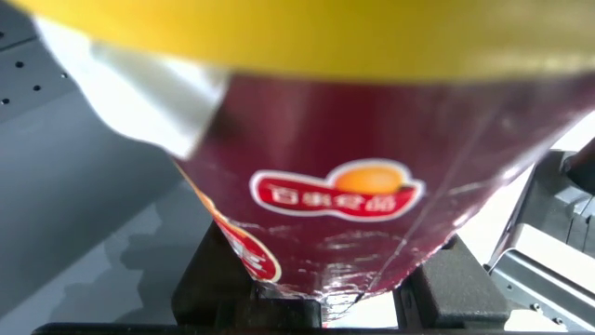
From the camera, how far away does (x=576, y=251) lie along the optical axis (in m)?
0.386

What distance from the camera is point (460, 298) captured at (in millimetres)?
66

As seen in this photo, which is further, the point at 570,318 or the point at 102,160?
the point at 570,318

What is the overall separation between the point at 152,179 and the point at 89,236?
0.193 ft

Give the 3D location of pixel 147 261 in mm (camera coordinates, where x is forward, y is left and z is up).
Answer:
(207, 104, -62)

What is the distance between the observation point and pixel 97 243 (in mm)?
206

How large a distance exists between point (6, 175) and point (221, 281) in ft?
0.807

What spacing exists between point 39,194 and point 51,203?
1.2cm

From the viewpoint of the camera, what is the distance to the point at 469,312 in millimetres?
63

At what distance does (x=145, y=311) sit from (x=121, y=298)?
18 mm

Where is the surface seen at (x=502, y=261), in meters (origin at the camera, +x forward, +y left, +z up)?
(0.395, -0.270, -0.119)

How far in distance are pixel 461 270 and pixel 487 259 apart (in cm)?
42.6

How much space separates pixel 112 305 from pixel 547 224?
517mm

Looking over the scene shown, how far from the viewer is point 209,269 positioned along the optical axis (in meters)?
0.074

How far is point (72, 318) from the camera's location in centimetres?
18.0

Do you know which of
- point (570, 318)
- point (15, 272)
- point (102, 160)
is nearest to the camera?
point (15, 272)

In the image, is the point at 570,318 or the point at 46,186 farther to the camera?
the point at 570,318

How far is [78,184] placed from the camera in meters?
0.226

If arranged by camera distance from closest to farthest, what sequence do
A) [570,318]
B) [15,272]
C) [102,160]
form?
[15,272] → [102,160] → [570,318]

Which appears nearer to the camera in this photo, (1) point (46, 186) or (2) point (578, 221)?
(1) point (46, 186)

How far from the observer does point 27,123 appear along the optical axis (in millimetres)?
248

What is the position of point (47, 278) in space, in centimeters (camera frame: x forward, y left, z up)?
(18.8, 15.9, -6.8)

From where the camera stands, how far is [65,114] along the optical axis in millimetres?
261
